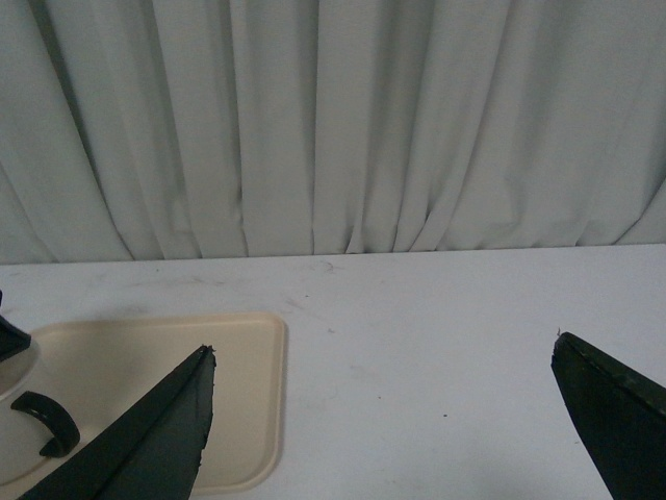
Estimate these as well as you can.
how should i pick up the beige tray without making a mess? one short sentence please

take off whatever is sitting on it first, then lift it level.

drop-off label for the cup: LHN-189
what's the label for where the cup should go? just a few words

LHN-189

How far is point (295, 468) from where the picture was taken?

35.1 centimeters

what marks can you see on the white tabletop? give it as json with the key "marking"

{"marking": "faint grey scuffs and a few small dark specks"}

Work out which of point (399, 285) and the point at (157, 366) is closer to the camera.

the point at (157, 366)

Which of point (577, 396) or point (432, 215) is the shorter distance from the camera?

point (577, 396)

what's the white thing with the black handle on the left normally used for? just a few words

holding drinks

